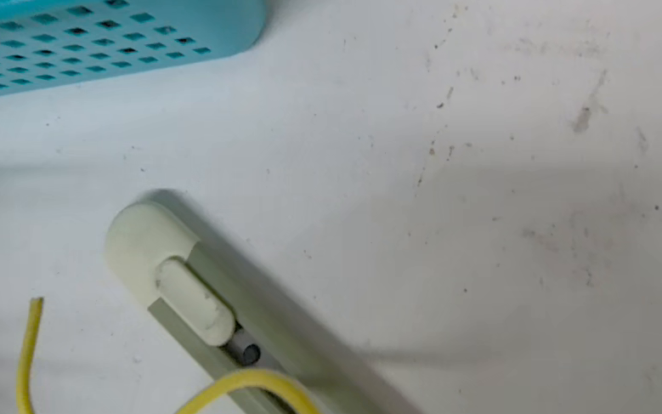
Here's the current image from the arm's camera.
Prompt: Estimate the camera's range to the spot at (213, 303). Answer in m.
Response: 0.184 metres

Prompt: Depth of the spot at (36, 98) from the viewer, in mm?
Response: 234 millimetres

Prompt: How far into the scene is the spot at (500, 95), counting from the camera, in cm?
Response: 19.2 centimetres

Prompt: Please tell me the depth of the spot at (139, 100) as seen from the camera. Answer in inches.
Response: 8.8 inches

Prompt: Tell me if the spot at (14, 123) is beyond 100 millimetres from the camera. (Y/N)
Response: Y

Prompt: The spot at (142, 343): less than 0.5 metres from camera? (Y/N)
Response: Y

